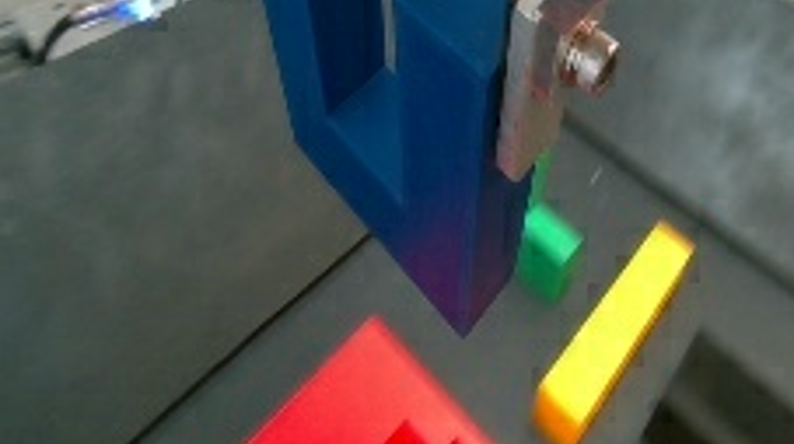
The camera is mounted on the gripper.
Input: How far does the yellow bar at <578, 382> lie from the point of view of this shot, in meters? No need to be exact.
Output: Roughly 0.42 m.
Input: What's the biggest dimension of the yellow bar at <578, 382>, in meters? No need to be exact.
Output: I'd say 0.21 m.
